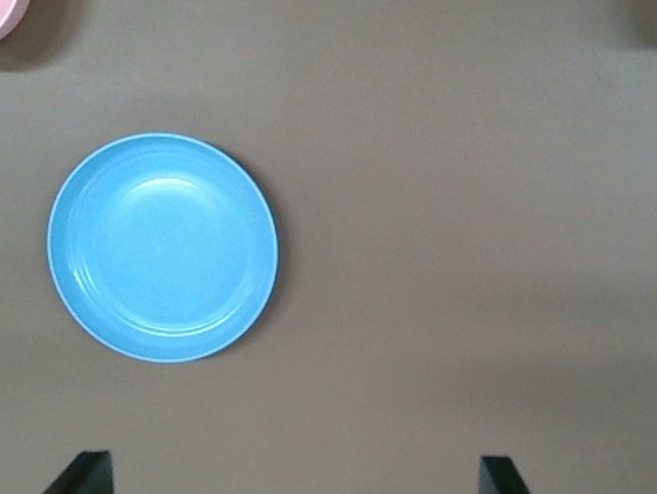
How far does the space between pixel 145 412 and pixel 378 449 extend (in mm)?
220

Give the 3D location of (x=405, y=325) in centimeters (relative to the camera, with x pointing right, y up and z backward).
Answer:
(7.0, -7.1, -55.9)

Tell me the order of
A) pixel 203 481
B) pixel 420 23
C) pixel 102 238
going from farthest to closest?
pixel 203 481 > pixel 102 238 > pixel 420 23

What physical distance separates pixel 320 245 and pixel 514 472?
42.0cm

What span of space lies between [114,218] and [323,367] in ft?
0.750

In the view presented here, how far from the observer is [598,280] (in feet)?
1.788

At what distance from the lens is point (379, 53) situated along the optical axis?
1.717ft

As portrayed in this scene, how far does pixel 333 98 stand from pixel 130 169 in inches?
7.26

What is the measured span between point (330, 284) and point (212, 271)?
10.4 centimetres

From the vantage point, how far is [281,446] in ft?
1.909

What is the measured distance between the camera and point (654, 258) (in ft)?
1.771

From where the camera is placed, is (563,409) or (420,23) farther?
(563,409)

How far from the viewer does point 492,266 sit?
0.547 metres

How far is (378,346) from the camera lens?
56.3 centimetres

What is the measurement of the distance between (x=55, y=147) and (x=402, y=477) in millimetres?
434

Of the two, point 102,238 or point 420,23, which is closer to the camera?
point 420,23

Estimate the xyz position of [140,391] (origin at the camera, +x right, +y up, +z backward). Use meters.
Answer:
(-0.174, -0.134, -0.580)

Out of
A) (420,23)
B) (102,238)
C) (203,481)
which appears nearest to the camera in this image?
(420,23)

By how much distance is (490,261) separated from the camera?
0.547 meters

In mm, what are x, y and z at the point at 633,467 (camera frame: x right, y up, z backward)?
(285, -206, -571)

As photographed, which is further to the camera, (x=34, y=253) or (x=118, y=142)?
(x=34, y=253)

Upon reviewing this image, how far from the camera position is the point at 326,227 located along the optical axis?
1.799ft

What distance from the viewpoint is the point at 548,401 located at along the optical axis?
22.21 inches
